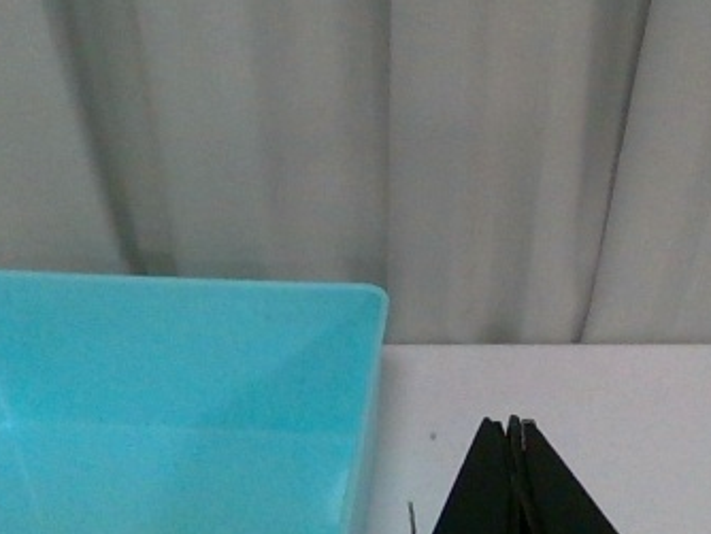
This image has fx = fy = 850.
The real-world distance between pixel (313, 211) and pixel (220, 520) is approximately 17 centimetres.
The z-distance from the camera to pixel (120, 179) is 49 centimetres.
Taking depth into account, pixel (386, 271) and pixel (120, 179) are 16 centimetres apart.
